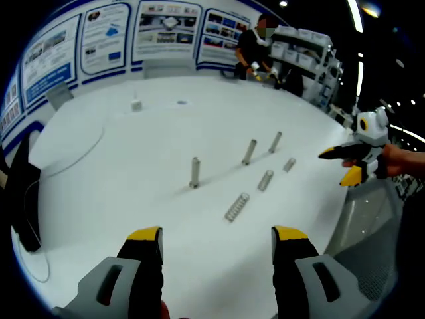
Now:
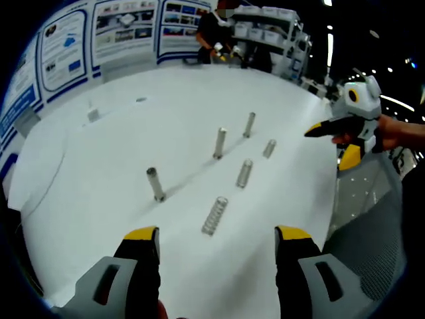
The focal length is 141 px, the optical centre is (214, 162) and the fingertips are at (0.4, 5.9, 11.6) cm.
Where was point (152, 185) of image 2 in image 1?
[192, 171]
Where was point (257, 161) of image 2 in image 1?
[277, 173]
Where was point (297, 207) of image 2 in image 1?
[304, 217]
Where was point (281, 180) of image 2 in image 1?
[295, 192]
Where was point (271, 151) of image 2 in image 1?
[290, 168]
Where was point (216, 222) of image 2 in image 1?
[237, 213]
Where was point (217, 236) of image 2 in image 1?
[235, 224]
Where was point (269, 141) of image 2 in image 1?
[290, 159]
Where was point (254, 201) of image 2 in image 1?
[269, 204]
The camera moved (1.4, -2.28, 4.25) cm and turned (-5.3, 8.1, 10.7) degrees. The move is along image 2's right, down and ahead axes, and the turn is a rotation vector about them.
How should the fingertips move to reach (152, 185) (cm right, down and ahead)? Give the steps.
Match in image 1: (192, 171)
Lens distortion: small
With the camera's turn undone = (192, 171) rotated by (5.3, -8.1, -10.7) degrees = (172, 164)
Shift in y = 164 − 185 = -21 px
Pixels from centre = 164 − 162 = 2 px
Depth = (focal length × move down − pixels from centre × move ahead) ÷ shift = (141 × (-2.28) − 2 × 4.25) ÷ (-21) = (-321.48 − 8.5) ÷ (-21) = -329.98 ÷ (-21) = 15.7 cm
Right of the camera ≈ -7.5 cm
Down from the camera ≈ 2.7 cm
Offset = (right, down, depth) − fingertips = (-7.5, 2.7, 15.7) − (0.4, 5.9, 11.6) = (-7.9, -3.2, 4.1) cm
If I closed now, would that point be between the fingertips? no
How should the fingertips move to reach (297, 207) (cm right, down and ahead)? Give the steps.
Match in image 1: (304, 217)
Lens distortion: significant, but it mostly cancels in the depth
With the camera's turn undone = (304, 217) rotated by (5.3, -8.1, -10.7) degrees = (283, 185)
Shift in y = 185 − 207 = -22 px
Pixels from centre = 185 − 162 = 23 px
Depth = (focal length × move down − pixels from centre × move ahead) ÷ shift = (141 × (-2.28) − 23 × 4.25) ÷ (-22) = (-321.48 − 97.75) ÷ (-22) = -419.23 ÷ (-22) = 19.1 cm
Right of the camera ≈ 13.4 cm
Down from the camera ≈ 7.2 cm
Offset = (right, down, depth) − fingertips = (13.4, 7.2, 19.1) − (0.4, 5.9, 11.6) = (13.0, 1.3, 7.5) cm
If I closed now, would that point be between the fingertips? no
